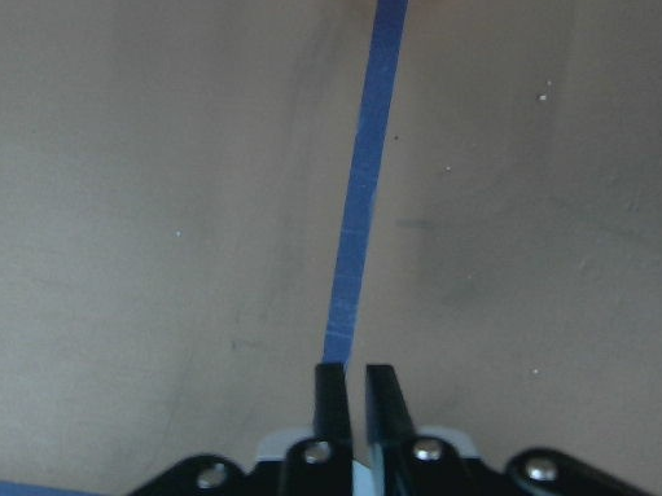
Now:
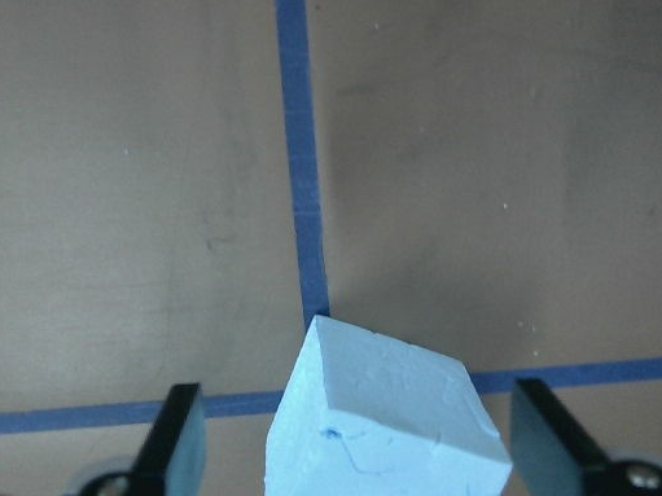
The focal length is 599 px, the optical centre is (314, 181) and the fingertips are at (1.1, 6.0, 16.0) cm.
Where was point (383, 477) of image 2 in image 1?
out of view
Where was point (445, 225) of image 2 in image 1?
[472, 377]
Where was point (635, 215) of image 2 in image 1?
[659, 409]
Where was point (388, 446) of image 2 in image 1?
out of view
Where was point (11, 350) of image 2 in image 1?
[0, 409]
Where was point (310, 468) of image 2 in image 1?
out of view
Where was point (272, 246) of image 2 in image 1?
[297, 361]
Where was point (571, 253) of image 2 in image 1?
[593, 434]
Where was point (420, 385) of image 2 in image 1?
out of view
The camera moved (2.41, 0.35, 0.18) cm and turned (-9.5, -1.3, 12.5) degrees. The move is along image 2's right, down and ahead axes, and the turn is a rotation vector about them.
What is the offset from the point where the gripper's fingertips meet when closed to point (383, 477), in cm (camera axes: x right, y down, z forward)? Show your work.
Match in image 1: out of view, so can't triangulate
Depth ≈ 17.7 cm
Right of the camera = (x - centre x) · depth / focal length = (383 - 314) · 17.7 / 599 = 2.0 cm
Down from the camera = (y - centre y) · depth / focal length = (477 - 181) · 17.7 / 599 = 8.7 cm
From the fingertips = (right, down, depth) - fingertips = (2.0, 8.7, 17.7) - (1.1, 6.0, 16.0) = (0.9, 2.7, 1.7) cm
Between the fingers? no
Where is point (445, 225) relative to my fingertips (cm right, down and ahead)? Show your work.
Match in image 1: (472, 377)
Lens distortion: small
With the camera's turn undone = (472, 377) rotated by (9.5, 1.3, -12.5) degrees = (508, 235)
Parallax in x = 508 - 445 = 63 px
Pixels from centre = 508 - 314 = 194 px
Depth = (focal length · move right - pixels from centre · move ahead) / parallax = (599 · 2.41 - 194 · 0.18) / 63 = (1443.59 - 34.92) / 63 = 1408.67 / 63 = 22.4 cm
Right of the camera = (x - centre x) · depth / focal length = (445 - 314) · 22.4 / 599 = 4.9 cm
Down from the camera = (y - centre y) · depth / focal length = (225 - 181) · 22.4 / 599 = 1.6 cm
From the fingertips = (right, down, depth) - fingertips = (4.9, 1.6, 22.4) - (1.1, 6.0, 16.0) = (3.8, -4.4, 6.4) cm
Between the fingers? no
